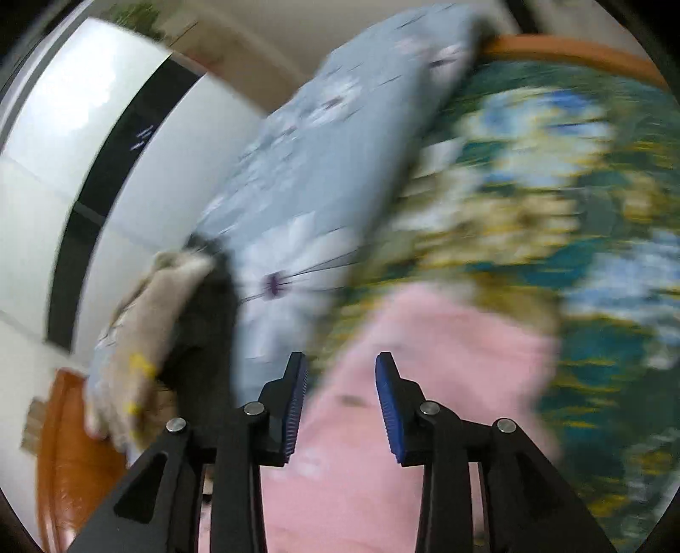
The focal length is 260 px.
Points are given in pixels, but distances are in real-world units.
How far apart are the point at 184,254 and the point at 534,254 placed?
46.1cm

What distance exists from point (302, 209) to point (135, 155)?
1321mm

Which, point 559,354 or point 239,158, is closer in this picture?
point 559,354

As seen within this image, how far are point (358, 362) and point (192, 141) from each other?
1366 millimetres

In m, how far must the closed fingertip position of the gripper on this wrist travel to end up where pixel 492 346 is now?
0.12

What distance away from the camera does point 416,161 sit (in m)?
0.30

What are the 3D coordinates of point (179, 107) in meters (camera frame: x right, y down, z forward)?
(-0.802, -0.935, 0.885)

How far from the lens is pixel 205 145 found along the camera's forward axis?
1.05 metres

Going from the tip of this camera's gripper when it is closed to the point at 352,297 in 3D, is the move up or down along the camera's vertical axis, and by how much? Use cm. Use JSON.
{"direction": "up", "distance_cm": 3.1}

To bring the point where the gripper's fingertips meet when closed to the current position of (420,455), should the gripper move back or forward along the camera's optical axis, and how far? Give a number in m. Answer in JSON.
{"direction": "back", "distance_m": 0.064}

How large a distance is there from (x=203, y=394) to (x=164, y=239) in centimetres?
118.9

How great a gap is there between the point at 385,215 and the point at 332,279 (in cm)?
10.1

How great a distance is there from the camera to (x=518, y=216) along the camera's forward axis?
18.8cm

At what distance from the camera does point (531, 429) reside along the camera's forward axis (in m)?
0.12

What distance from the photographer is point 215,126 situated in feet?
3.40

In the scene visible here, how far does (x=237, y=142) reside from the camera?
44.65 inches

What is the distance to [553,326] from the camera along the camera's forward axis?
5.60 inches

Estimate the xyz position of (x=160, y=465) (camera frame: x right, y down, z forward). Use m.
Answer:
(-0.053, 0.051, 0.052)

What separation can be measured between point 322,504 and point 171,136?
148.3cm

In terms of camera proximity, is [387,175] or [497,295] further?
[387,175]

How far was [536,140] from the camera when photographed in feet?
0.61

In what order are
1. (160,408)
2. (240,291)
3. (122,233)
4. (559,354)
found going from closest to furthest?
(559,354) < (160,408) < (240,291) < (122,233)

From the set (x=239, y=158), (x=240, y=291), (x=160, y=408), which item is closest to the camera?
(x=160, y=408)

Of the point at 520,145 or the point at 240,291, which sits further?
the point at 240,291

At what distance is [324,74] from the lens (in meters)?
0.44

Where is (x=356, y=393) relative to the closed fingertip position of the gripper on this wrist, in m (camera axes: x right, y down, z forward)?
(0.014, 0.050, 0.086)

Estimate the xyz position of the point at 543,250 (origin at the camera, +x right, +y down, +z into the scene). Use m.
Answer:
(0.167, -0.035, 0.164)
